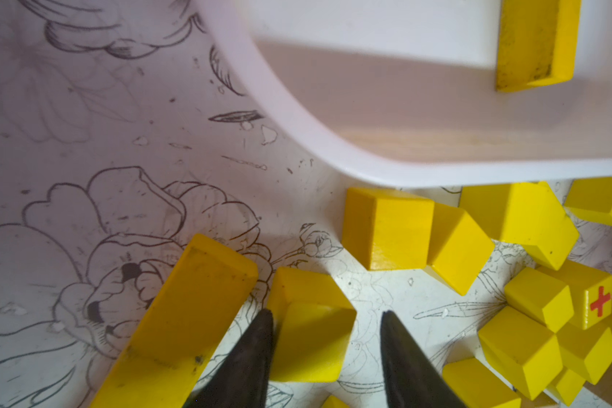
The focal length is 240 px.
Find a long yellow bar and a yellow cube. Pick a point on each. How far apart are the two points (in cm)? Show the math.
Long yellow bar: at (180, 323), depth ≈ 9.2 cm
Yellow cube: at (312, 345), depth ≈ 9.2 cm
Gap in the image plane ≈ 5.0 cm
Depth gap = 9.2 - 9.2 = 0.0 cm
Distance = sqrt(gap in the image plane^2 + depth gap^2) = sqrt(5.0^2 + 0.0^2) = 5.0 cm
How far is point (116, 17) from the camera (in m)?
0.088
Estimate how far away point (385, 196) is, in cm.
10.0
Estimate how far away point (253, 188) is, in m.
0.110
